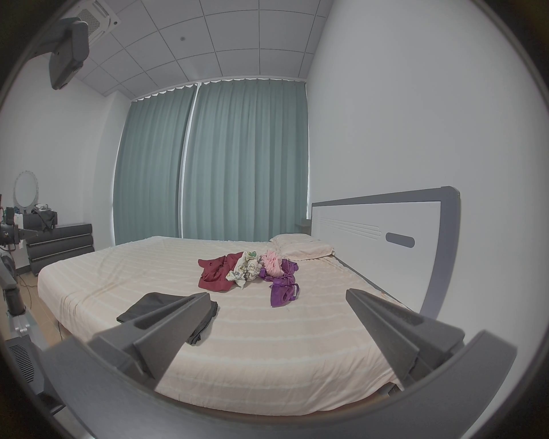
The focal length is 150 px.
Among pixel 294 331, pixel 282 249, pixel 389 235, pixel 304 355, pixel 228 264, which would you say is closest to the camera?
pixel 304 355

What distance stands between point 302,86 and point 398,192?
2.454 meters

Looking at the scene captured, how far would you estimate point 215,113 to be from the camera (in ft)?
5.994

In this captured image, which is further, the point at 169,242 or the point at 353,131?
the point at 169,242

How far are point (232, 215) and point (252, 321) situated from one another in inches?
65.36

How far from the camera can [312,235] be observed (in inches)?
63.82

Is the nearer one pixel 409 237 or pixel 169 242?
pixel 409 237

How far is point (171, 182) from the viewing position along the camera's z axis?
185.9cm

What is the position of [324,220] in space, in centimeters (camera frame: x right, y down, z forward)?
(46.2, 0.3, 133.1)

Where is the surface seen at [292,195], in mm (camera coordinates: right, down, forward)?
(250, -340, 2013)

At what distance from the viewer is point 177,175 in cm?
186.2

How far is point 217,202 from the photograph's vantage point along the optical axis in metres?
1.939

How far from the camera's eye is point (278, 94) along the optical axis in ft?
6.097

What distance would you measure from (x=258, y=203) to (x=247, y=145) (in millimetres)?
828

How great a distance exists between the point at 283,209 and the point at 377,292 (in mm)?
1591

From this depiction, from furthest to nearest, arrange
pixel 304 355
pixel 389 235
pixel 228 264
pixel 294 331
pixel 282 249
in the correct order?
1. pixel 282 249
2. pixel 228 264
3. pixel 389 235
4. pixel 294 331
5. pixel 304 355

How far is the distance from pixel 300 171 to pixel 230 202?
105.2 cm

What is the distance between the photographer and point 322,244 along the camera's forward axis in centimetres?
112.8

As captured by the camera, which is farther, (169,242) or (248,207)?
(248,207)

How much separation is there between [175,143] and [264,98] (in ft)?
4.941

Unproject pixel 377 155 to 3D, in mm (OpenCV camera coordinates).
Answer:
(516, -318, 611)

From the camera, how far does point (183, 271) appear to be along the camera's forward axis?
2.467ft

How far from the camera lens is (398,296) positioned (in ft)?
1.425
